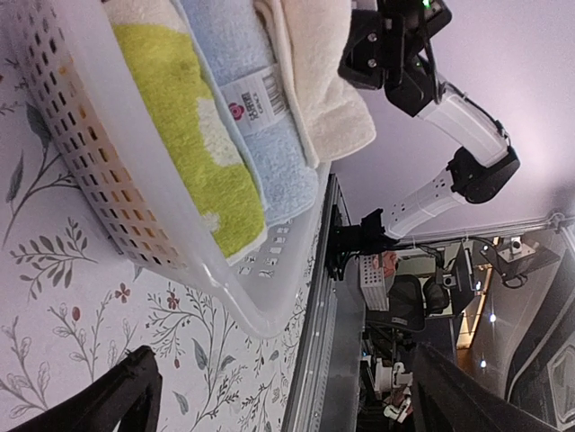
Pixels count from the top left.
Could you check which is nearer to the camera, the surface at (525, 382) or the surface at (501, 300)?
the surface at (525, 382)
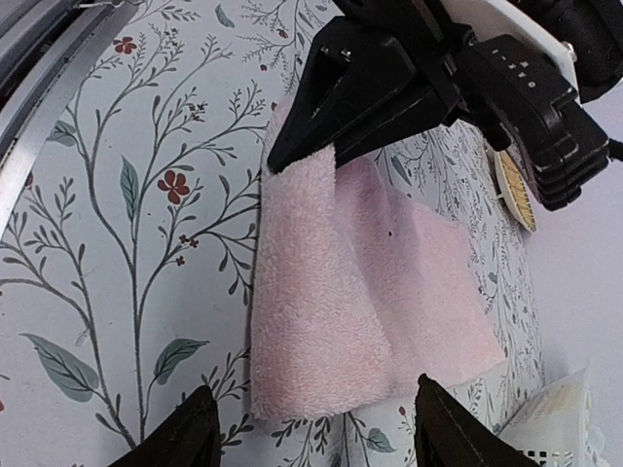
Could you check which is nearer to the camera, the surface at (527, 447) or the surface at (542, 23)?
the surface at (542, 23)
